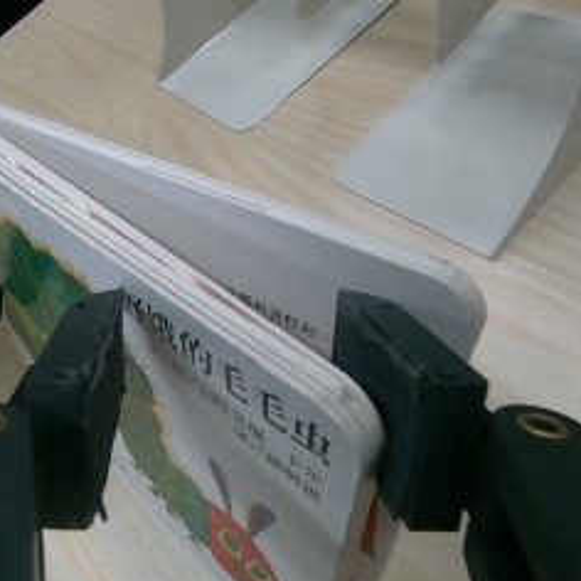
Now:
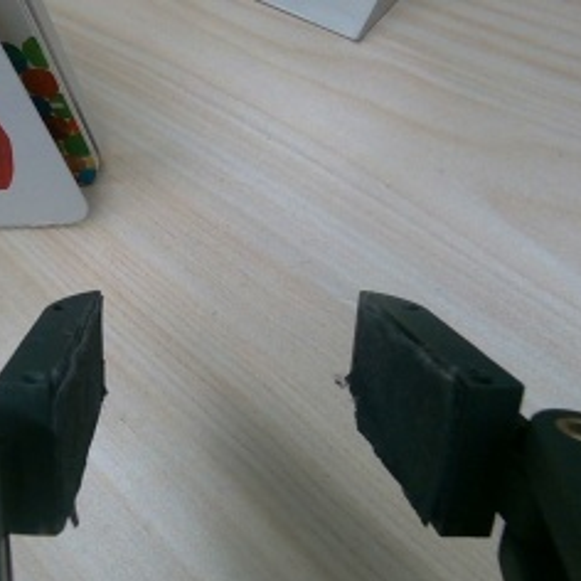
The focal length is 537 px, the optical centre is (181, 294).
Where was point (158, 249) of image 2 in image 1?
hidden
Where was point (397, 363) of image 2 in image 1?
on the gripper
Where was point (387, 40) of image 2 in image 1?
[520, 259]
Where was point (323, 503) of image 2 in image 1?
out of view
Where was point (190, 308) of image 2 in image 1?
hidden
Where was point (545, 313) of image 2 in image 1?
out of view
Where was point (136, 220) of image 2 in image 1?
hidden
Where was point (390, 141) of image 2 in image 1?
[530, 364]
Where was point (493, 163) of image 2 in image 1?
out of view
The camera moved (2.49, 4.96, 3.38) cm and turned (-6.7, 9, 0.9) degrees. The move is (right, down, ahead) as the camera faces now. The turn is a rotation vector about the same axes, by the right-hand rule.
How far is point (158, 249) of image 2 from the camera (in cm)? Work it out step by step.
Match in image 1: hidden, so can't triangulate
Depth ≈ 17.6 cm
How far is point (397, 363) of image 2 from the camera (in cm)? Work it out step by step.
Match in image 1: it moves with the camera, so can't triangulate
Depth ≈ 8.4 cm
